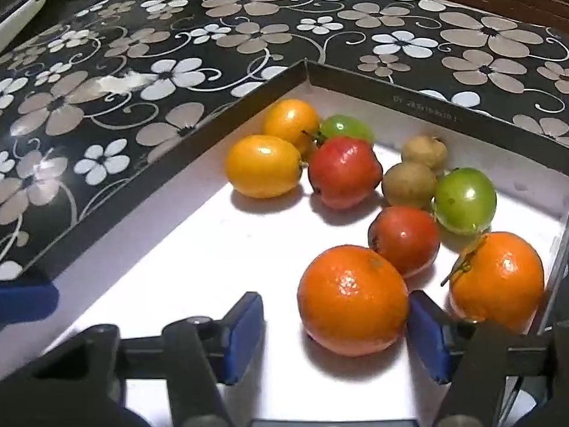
To pick up the big red fruit at <345, 170>, how wide is it across, in cm?
Answer: 3.3
Say which is more distant from the camera: the shallow black-walled box or the small red fruit at <405, 240>.
Answer: shallow black-walled box
Not the pixel distance, the real one: how far is the small red fruit at <405, 240> from the shallow black-walled box at <450, 111>, in cm?
Answer: 8.4
